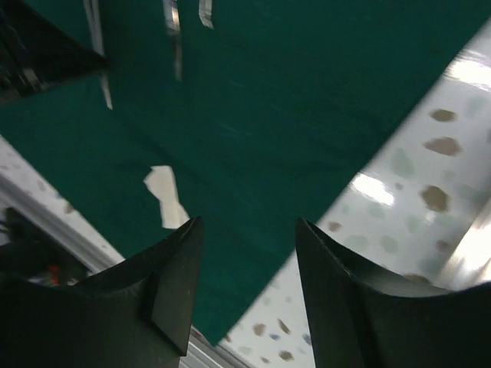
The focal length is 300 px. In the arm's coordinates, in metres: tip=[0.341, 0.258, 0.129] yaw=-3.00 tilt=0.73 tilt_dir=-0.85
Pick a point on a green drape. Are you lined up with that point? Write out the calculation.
Green drape: at (292, 92)
Spot straight below the gripper: (311, 176)
Error right in the image ≈ -0.018 m
Error up in the image ≈ 0.066 m
Image right, in the arm's axes = (cos(yaw), sin(yaw)) = (cos(-3.00), sin(-3.00)) = (-0.990, -0.141)
Image up, in the arm's axes = (-sin(yaw), cos(yaw)) = (0.141, -0.990)
Move = error right × image right + error up × image up = -0.018 × (-0.990, -0.141) + 0.066 × (0.141, -0.990) = (0.027, -0.063) m
Goal = tip + move = (0.341, 0.258) + (0.027, -0.063) = (0.368, 0.195) m
Distance to move = √(0.027² + (-0.063)²) = 0.069 m
Lined up (within 0.02 m)? 0.069 ≥ 0.02, so no
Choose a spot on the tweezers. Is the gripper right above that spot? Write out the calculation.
Tweezers: at (96, 44)
Spot straight below the gripper: (311, 176)
Error right in the image ≈ -0.236 m
Error up in the image ≈ 0.117 m
Image right, in the arm's axes = (cos(yaw), sin(yaw)) = (cos(-3.00), sin(-3.00)) = (-0.990, -0.141)
Image up, in the arm's axes = (-sin(yaw), cos(yaw)) = (0.141, -0.990)
Move = error right × image right + error up × image up = -0.236 × (-0.990, -0.141) + 0.117 × (0.141, -0.990) = (0.250, -0.083) m
Goal = tip + move = (0.341, 0.258) + (0.250, -0.083) = (0.591, 0.175) m
Distance to move = √(0.250² + (-0.083)²) = 0.263 m
Lined up (within 0.02 m)? 0.263 ≥ 0.02, so no
